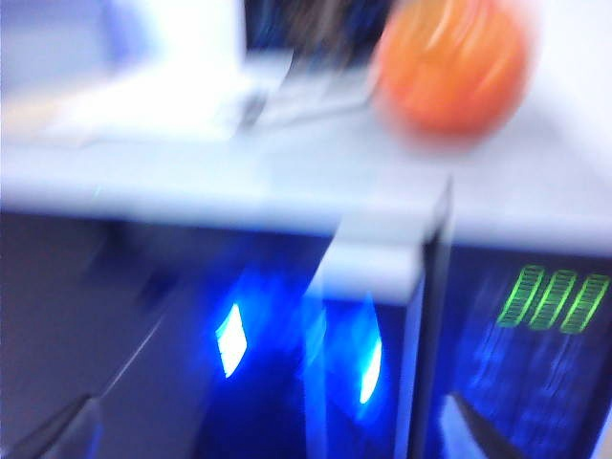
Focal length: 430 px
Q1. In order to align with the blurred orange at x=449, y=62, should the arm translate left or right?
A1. I'd say right.

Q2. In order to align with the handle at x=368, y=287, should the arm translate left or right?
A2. I'd say right.

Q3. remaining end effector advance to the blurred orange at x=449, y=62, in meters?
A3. Close to 0.136 meters.

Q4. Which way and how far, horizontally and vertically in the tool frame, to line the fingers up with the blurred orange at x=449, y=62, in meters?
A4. It's 0.066 meters right and 0.044 meters up.

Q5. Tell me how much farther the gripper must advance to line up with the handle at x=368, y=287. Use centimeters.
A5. I'd say 6.0 centimeters.

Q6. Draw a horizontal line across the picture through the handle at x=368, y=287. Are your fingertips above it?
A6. No.

